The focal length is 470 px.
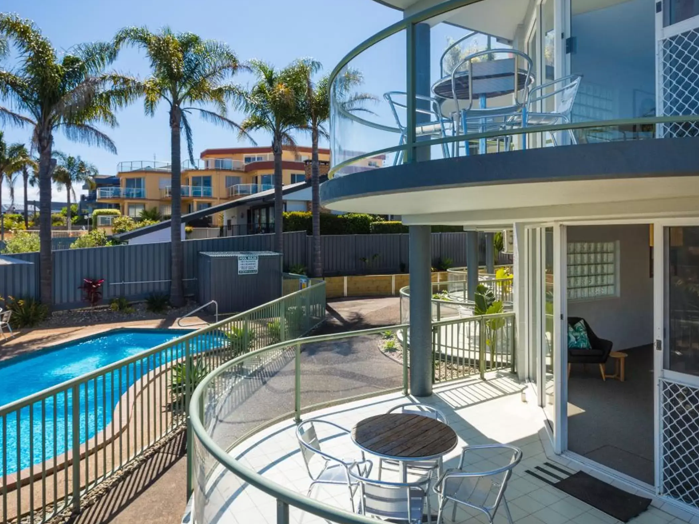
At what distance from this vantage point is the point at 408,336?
25.8 ft

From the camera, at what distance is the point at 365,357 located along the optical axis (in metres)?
7.93

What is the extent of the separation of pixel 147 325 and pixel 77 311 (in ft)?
10.8

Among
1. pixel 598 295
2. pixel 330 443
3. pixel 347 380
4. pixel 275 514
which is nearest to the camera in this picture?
pixel 275 514

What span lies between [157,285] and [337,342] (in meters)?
11.7

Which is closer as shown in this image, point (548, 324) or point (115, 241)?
point (548, 324)

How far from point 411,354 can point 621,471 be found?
314cm

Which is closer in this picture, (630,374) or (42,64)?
(630,374)

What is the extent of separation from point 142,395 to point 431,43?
6084 millimetres

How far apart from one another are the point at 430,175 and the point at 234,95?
54.9 ft

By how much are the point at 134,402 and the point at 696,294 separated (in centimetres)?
554

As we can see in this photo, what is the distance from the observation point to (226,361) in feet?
26.1

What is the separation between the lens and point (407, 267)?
2578 centimetres

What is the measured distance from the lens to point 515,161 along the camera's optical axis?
3.21 m

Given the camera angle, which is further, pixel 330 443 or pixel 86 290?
pixel 86 290

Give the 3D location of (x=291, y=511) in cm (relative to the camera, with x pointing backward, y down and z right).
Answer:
(-437, 226, -53)

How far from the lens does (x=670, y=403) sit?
442 centimetres

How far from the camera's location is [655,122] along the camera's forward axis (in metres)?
2.85

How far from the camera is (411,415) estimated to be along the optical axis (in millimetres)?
4824

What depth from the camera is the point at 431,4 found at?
7869 mm

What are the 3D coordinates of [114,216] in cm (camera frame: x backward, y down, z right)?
(-3863, -384, -1964)

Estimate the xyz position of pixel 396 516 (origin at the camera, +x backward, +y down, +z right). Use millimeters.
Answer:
(-3508, 1830, 333)

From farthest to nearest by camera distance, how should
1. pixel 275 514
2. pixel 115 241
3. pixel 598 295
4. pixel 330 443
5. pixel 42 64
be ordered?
pixel 115 241
pixel 42 64
pixel 598 295
pixel 330 443
pixel 275 514
